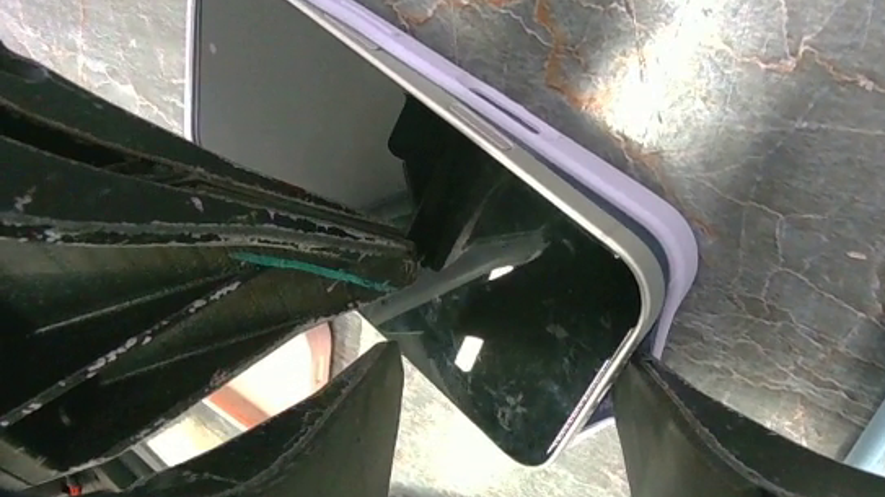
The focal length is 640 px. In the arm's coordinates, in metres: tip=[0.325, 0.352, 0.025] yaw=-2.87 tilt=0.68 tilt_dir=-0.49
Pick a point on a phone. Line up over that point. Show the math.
Phone: pixel (305, 88)
Where the gripper would land: (512, 355)
Offset right in the picture ≈ -0.064 m
Offset up in the picture ≈ 0.056 m
Picture right, in the arm's axes = (cos(yaw), sin(yaw)) = (cos(-2.87), sin(-2.87)) = (-0.963, -0.268)
Picture up, in the arm's axes = (-sin(yaw), cos(yaw)) = (0.268, -0.963)
Move = offset right · picture right + offset up · picture up = -0.064 · (-0.963, -0.268) + 0.056 · (0.268, -0.963) = (0.077, -0.037) m
Goal = tip + move = (0.325, 0.352) + (0.077, -0.037) = (0.402, 0.315) m
Distance to move = √(0.077² + (-0.037)²) = 0.085 m
Lined up to begin with (within 0.02 m)? 0.085 ≥ 0.02, so no
